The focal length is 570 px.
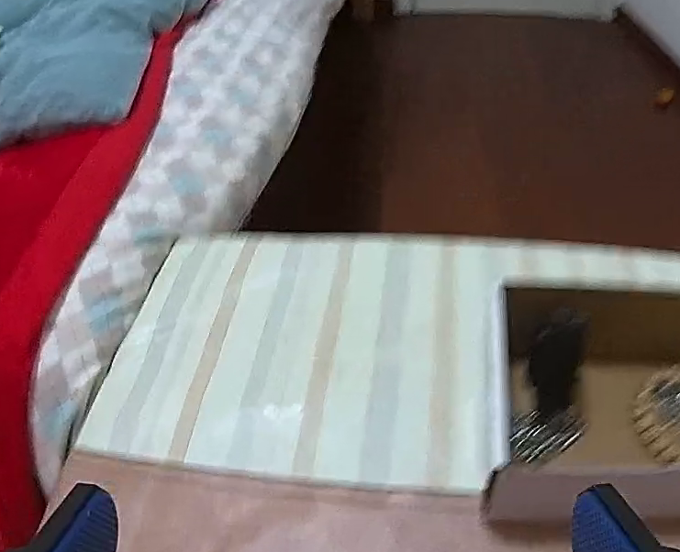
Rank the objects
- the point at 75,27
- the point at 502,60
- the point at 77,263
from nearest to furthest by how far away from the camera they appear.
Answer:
1. the point at 77,263
2. the point at 75,27
3. the point at 502,60

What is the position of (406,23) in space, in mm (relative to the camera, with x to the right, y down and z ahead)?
(256, -996, 2046)

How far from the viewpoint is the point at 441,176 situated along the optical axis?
50.22 inches

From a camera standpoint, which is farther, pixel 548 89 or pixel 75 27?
pixel 548 89

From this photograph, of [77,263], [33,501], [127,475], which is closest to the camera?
[127,475]

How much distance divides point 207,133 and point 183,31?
0.314 metres

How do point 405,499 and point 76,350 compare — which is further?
point 76,350

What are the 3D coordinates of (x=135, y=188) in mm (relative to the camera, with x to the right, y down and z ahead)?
(-192, -85, 503)

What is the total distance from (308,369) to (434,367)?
8.3 cm

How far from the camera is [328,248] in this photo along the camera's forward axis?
451 mm

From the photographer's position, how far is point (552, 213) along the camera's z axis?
114.6cm

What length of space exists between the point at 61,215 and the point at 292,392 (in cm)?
25.5

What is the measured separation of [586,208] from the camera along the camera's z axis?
114.9 cm

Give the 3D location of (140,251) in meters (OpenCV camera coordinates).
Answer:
(-0.164, -0.022, 0.446)

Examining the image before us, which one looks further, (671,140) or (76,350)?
(671,140)

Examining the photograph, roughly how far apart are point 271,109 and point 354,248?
0.964 ft

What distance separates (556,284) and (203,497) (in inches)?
9.49

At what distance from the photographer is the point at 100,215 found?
456 mm

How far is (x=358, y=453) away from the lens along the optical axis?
32.0 cm

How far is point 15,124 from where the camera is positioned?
0.571m

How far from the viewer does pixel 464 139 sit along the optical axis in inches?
54.33

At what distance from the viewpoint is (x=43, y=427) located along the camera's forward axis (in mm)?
342

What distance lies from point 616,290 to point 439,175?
3.305 ft
